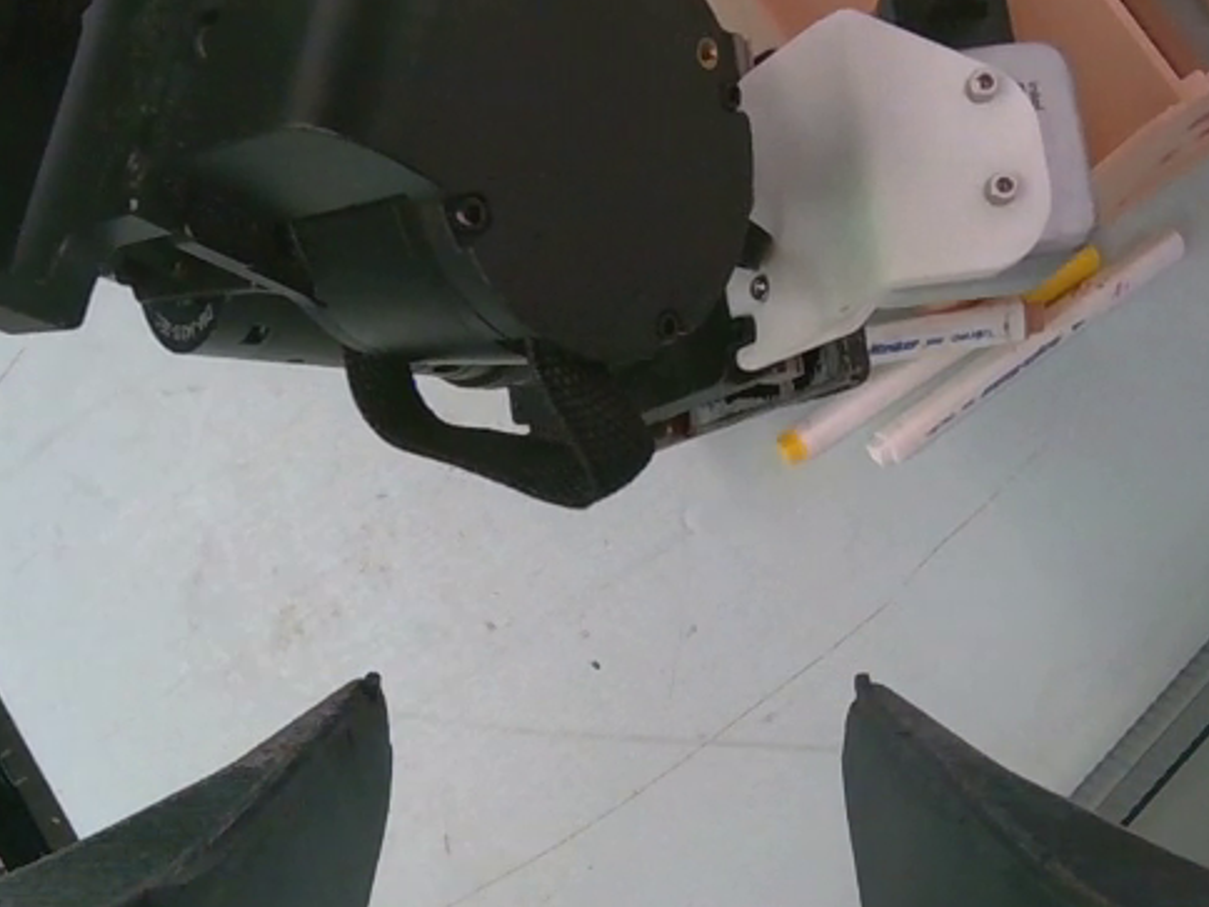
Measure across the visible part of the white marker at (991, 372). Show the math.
Real span ≈ 12.8 cm
Opposite edges: (874, 459), (1180, 235)
Span in pixels = √((1180 − 874)² + (459 − 235)²) = 379 px
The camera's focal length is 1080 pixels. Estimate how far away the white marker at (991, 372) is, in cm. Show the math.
Depth = focal length × real span / span in pixels = 1080 × 12.8 / 379 = 36.5 cm
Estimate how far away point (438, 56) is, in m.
0.120
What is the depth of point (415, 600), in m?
0.378
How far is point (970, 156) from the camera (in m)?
0.189
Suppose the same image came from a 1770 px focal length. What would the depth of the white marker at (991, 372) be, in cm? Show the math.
Depth = focal length × real span / span in pixels = 1770 × 12.8 / 379 = 59.8 cm
